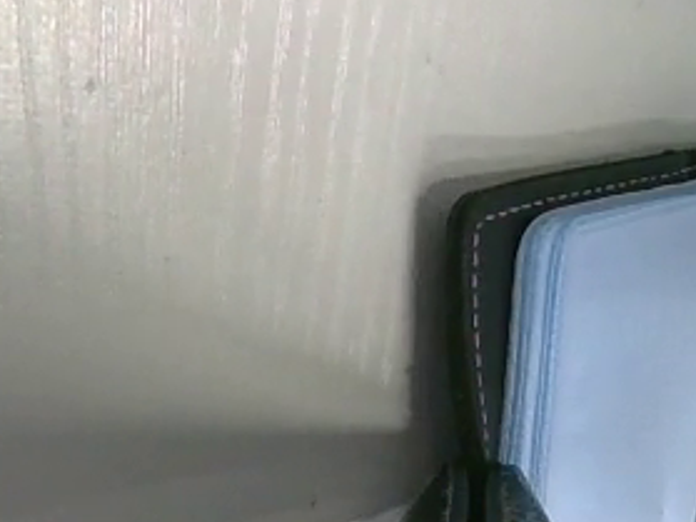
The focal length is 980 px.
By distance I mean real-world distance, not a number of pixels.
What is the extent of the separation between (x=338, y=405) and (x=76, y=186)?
1.90 inches

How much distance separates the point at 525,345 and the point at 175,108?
0.211 feet

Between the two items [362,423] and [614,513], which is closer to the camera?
[362,423]

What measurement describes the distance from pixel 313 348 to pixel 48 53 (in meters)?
0.049

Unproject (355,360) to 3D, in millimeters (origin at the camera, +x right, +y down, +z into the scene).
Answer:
(1, 14, 135)

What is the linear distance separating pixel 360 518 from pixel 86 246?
0.061 meters

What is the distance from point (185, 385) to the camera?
118mm

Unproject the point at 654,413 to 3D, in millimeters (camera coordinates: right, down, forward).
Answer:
(57, 28, 176)

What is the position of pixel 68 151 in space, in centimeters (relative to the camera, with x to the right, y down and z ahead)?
(-2.7, -1.0, 10.3)

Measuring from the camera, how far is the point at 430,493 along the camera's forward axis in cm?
12.5

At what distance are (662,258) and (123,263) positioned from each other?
0.094 m

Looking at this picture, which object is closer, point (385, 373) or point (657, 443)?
point (385, 373)

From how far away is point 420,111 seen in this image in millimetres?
131

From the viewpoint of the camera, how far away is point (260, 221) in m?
0.119

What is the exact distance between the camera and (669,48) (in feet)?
0.534

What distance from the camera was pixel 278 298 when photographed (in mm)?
124

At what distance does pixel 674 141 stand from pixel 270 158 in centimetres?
8.5

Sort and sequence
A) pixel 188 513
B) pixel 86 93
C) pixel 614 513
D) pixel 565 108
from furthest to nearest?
pixel 614 513 > pixel 565 108 > pixel 188 513 > pixel 86 93

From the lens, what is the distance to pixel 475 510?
4.85 inches

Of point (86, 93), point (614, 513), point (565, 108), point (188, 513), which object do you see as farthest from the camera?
point (614, 513)

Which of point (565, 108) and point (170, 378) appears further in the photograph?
point (565, 108)

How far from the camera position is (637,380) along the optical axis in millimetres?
169

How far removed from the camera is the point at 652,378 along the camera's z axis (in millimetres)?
172
